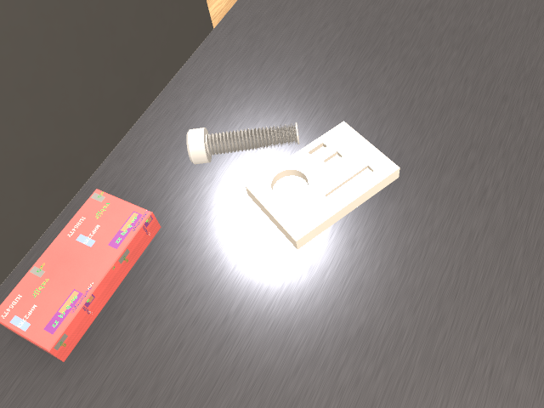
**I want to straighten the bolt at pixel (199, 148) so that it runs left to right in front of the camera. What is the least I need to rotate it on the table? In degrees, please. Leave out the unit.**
3

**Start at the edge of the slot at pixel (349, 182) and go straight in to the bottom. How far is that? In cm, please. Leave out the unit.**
0.4

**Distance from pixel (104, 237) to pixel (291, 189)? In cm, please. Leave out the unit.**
15.5

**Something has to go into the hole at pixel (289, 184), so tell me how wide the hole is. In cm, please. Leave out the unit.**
3.1

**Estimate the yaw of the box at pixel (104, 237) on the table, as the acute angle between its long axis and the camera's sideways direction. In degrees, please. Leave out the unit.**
62

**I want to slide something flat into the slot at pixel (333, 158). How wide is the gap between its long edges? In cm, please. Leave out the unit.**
0.7

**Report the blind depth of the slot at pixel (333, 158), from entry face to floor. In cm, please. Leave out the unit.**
0.4

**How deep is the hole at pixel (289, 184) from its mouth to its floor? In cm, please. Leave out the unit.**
0.8

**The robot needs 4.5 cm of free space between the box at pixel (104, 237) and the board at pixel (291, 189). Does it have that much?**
yes

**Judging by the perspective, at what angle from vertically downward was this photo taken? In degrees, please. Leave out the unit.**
35

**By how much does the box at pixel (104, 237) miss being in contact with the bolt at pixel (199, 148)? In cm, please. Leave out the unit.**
6.2

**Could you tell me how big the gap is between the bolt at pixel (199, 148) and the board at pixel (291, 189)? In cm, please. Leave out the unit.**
0.6

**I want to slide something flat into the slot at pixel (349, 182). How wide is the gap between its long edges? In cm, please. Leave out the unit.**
0.8

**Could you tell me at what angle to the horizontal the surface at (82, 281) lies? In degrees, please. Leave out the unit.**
0

